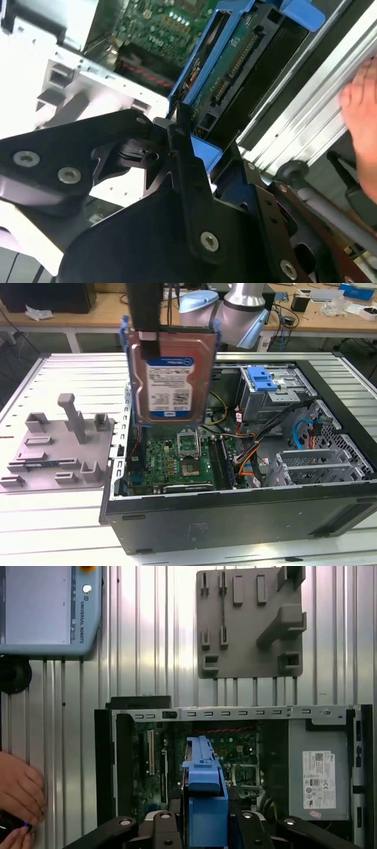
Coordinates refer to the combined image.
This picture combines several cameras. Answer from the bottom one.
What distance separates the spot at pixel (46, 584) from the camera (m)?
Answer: About 0.45 meters.
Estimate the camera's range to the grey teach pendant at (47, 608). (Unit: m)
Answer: I'd estimate 0.45 meters.
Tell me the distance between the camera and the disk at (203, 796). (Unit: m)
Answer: The disk at (203, 796) sits about 0.13 meters away.
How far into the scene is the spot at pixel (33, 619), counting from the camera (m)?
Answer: Roughly 0.46 meters.
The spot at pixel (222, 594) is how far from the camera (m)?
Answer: Somewhere near 0.46 meters.
